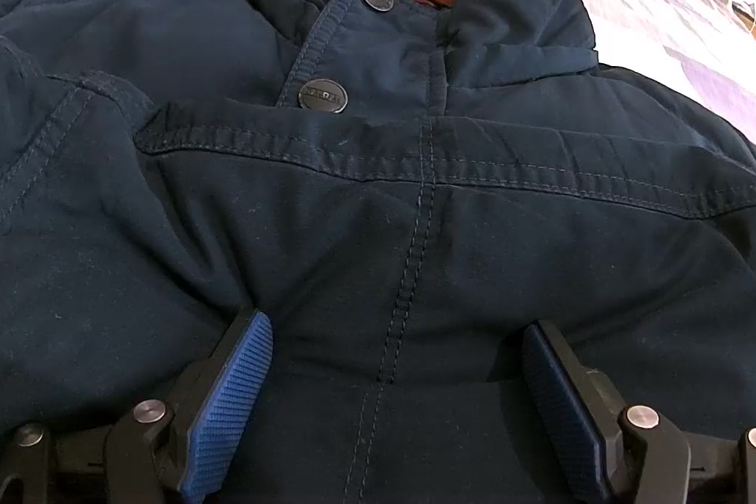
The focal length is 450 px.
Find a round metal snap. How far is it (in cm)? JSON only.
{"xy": [322, 92], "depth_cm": 15.2}
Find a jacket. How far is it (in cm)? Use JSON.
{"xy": [65, 175], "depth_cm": 9.7}
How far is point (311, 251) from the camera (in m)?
0.111
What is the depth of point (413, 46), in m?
0.181
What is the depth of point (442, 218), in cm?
11.5
